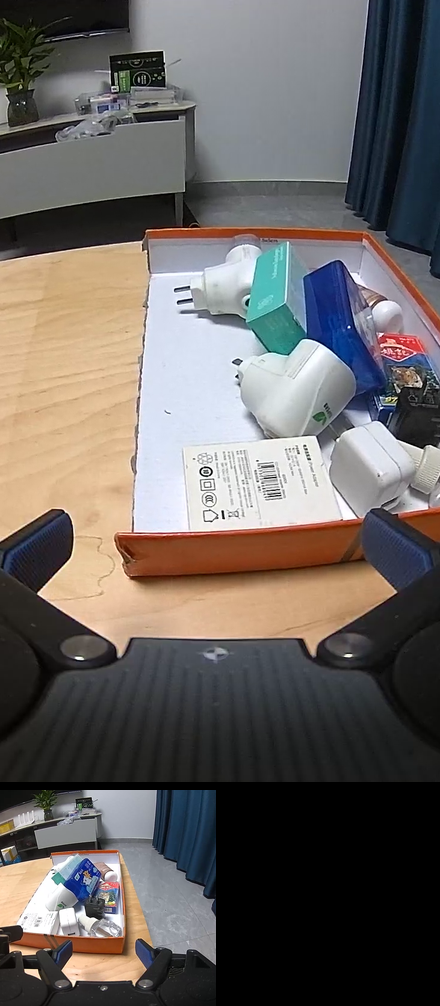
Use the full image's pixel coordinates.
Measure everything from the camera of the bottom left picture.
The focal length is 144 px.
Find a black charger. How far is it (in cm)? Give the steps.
Position in the image: (95, 908)
Endpoints: (84, 908), (104, 908)
Size in pixels = 104 - 84 = 20 px
True size ≈ 3.5 cm
Distance from the camera = focal length * true size / size in pixels = 144 * 3.5 / 20 = 25.2 cm
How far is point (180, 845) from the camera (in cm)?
113.2
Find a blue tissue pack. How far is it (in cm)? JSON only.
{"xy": [82, 880], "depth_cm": 27.6}
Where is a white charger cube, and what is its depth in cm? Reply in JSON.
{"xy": [68, 922], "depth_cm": 22.0}
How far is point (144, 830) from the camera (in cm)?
164.3
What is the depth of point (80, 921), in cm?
25.2
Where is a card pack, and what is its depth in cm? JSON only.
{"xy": [109, 896], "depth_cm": 30.0}
